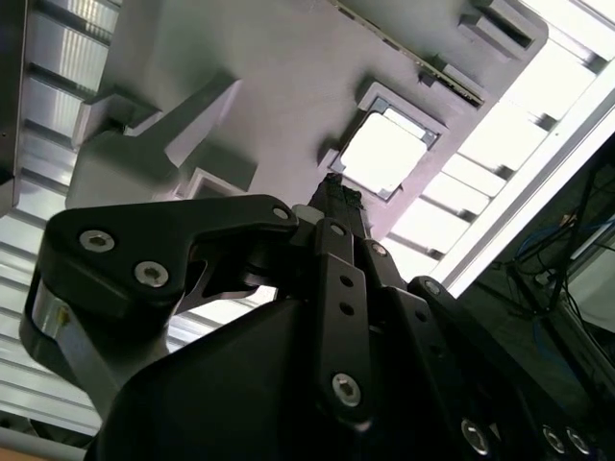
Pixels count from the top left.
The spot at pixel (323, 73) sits 229 mm from the camera.
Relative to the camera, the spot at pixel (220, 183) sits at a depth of 226 mm.
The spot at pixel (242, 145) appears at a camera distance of 254 mm.
